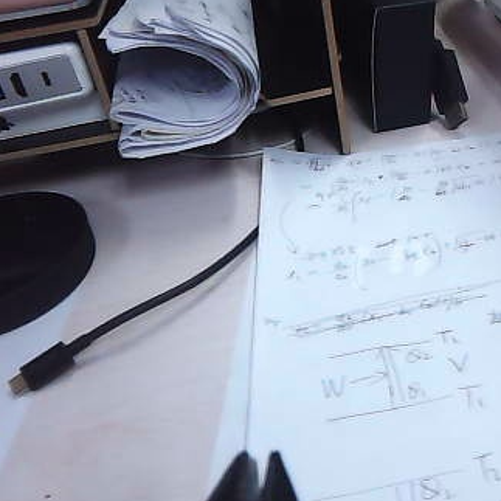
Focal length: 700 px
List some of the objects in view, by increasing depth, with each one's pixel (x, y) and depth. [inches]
black USB cable: [56, 360]; 11.7 in
black USB cable: [450, 96]; 16.8 in

